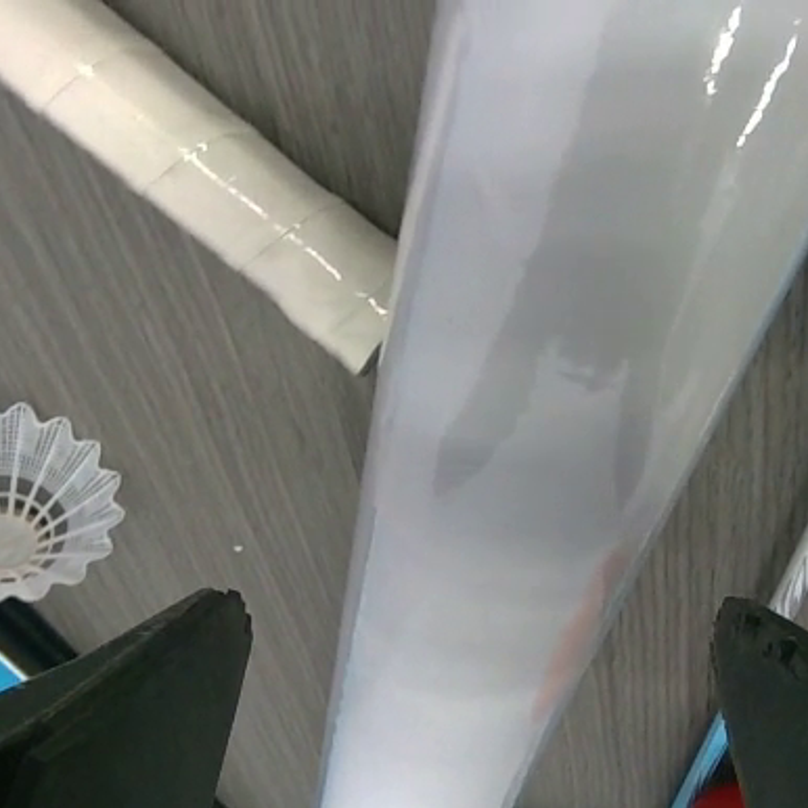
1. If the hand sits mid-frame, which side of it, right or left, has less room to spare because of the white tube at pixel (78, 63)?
left
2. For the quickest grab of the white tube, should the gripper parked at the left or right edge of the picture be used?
left
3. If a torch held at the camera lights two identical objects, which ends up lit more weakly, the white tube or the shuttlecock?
the shuttlecock
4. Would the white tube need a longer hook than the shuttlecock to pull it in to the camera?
no
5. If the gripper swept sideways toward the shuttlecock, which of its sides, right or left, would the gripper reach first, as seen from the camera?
right
